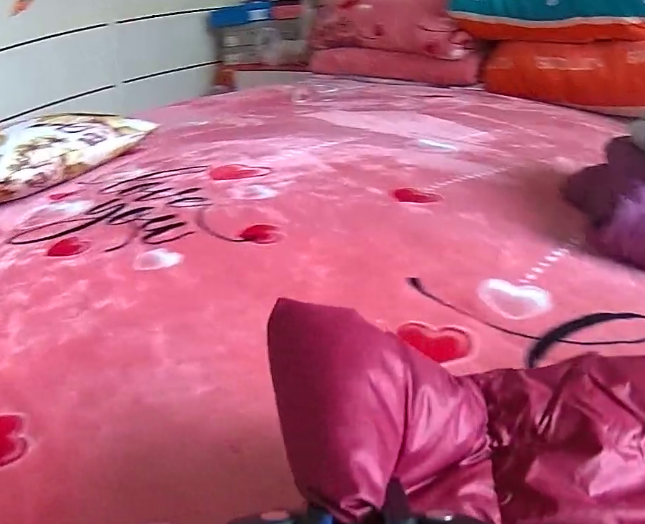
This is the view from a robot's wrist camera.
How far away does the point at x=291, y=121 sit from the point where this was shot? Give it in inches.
About 40.3 inches.
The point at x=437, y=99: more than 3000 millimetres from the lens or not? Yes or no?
No.
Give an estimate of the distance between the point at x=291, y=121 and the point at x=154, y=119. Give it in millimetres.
I get 369 millimetres.
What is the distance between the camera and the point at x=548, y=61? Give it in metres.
1.241 metres, roughly.
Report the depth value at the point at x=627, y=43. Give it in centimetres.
Maybe 106.9 centimetres.
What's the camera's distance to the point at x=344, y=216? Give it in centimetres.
Close to 53.9 centimetres.
